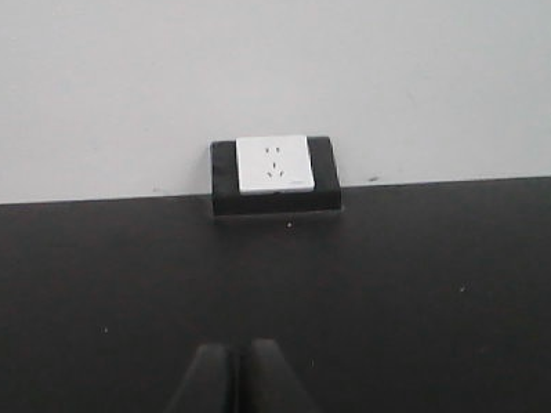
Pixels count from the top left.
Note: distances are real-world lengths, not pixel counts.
Estimate the distance that separates the spot at pixel <2, 238> and the spot at pixel <145, 369>.
32.0 cm
Estimate the distance that separates the spot at pixel <385, 236> and the spot at pixel <89, 178>.
37.6 cm
Estimate the distance that separates the spot at pixel <428, 387> and the spot at pixel <39, 109>.
56.9 cm
So how far away from us is the spot at pixel <145, 369> in this picture?
45.9 cm
Along the viewing direction, how far away is the spot at pixel <245, 260>?
64.1 cm
am i right that the spot at pixel <428, 387> is further from camera than the spot at pixel <39, 109>
no
Of the spot at pixel <385, 236> and the spot at pixel <89, 178>, which has the smaller depth?
the spot at pixel <385, 236>
Camera distance of the spot at pixel <2, 238>?
69.8 cm
